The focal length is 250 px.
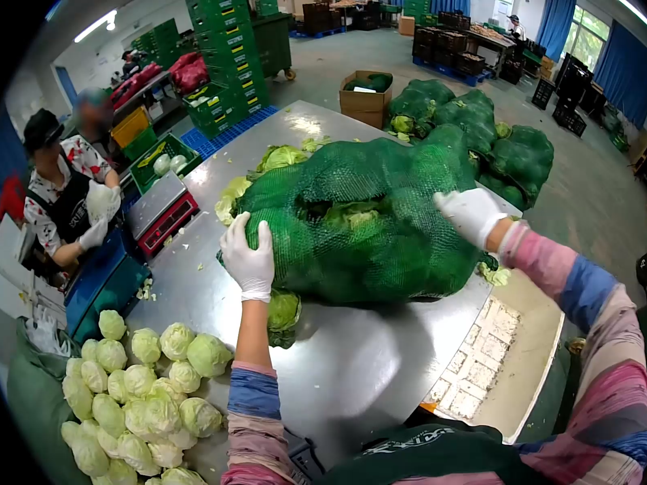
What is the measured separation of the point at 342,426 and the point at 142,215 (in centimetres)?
100.9

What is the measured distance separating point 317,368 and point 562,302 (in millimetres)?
563

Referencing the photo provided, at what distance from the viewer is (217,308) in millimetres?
700

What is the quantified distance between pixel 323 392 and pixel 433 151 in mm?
659

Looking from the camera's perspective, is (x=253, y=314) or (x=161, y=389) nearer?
(x=253, y=314)

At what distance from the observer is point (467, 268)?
54.4 cm

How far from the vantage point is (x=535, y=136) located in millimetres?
1101

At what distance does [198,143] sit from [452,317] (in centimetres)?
279.0

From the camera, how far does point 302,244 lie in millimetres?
434

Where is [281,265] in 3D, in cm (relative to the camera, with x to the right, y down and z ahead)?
(-7.2, 4.0, 42.1)

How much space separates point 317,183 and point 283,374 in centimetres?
48.4

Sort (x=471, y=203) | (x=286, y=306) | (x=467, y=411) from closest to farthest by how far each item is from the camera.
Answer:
1. (x=471, y=203)
2. (x=286, y=306)
3. (x=467, y=411)

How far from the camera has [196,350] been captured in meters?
0.528

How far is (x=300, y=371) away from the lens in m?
0.584

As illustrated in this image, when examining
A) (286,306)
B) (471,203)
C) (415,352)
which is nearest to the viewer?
(471,203)

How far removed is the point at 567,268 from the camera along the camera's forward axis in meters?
0.186

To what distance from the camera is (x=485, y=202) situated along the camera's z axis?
298 millimetres

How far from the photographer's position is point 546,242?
0.218 meters

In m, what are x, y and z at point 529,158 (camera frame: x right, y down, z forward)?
(1.272, -0.549, 1.092)

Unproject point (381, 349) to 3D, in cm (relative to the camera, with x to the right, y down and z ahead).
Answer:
(14.4, 27.6, 58.6)

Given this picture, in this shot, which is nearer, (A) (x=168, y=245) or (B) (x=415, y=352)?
(B) (x=415, y=352)

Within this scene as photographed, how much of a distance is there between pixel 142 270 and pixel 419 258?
967mm
